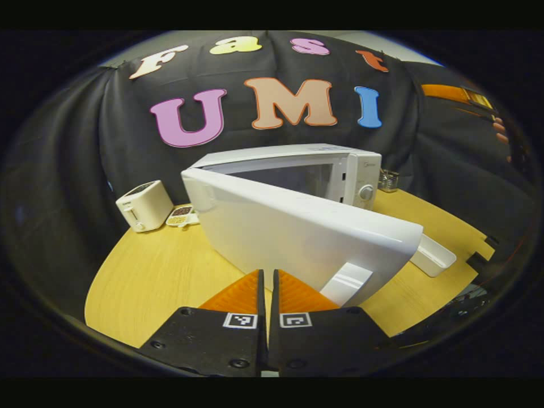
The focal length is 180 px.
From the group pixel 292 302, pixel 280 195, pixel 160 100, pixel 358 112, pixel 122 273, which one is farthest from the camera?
pixel 358 112

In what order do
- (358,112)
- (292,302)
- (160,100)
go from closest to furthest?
(292,302), (160,100), (358,112)

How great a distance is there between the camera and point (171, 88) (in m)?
0.472

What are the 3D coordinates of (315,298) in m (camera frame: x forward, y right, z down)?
(0.098, 0.028, 0.068)

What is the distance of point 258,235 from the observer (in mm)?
204

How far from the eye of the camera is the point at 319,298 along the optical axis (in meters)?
0.098

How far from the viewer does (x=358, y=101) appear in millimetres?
609

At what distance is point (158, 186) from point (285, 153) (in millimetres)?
515

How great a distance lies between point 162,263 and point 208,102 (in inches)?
24.51

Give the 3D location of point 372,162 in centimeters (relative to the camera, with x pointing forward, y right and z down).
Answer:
(34.9, 22.4, -10.6)

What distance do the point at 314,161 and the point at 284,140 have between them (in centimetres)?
36.8

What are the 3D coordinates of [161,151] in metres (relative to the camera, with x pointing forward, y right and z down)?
(0.603, -0.441, -0.243)

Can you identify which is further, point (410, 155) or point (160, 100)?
point (410, 155)

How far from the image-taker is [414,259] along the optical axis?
28.4cm

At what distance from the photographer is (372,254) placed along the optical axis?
0.108 metres

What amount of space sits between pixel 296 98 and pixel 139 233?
2.674 feet

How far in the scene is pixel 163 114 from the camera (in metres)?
0.524

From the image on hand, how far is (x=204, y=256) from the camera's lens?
1.308 feet

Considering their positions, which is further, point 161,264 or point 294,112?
point 294,112

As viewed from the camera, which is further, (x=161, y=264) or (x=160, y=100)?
(x=160, y=100)

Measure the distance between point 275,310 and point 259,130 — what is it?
0.678m

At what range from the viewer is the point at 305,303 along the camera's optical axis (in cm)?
9.3

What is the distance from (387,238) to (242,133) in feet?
2.151
